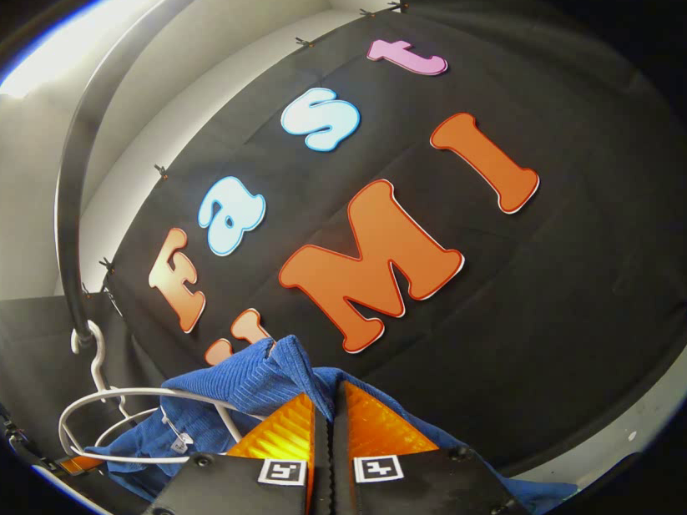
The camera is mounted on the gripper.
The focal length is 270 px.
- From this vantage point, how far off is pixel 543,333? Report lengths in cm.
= 50
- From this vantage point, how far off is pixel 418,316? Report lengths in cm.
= 59
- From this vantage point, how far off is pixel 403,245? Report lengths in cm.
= 61
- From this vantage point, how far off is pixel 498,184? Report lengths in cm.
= 55
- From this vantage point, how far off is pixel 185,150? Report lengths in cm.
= 89
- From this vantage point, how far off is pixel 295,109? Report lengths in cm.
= 75
